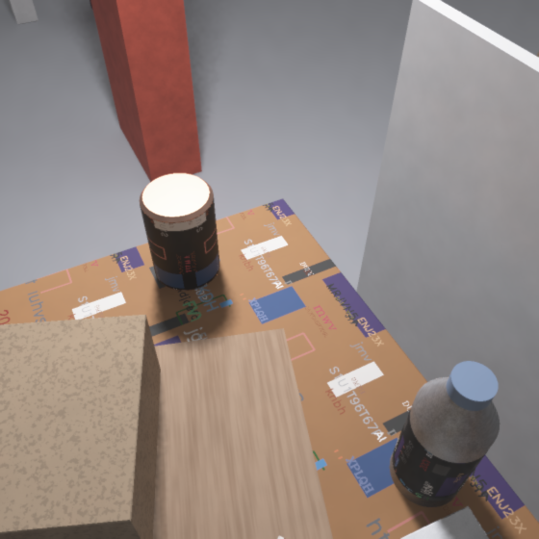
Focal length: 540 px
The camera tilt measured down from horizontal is 48°.
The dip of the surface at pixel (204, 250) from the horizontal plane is 90°.
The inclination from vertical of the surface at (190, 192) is 90°.
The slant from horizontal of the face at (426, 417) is 60°.
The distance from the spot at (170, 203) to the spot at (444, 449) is 32.8 cm.
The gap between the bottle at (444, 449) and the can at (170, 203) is 26.0 cm.
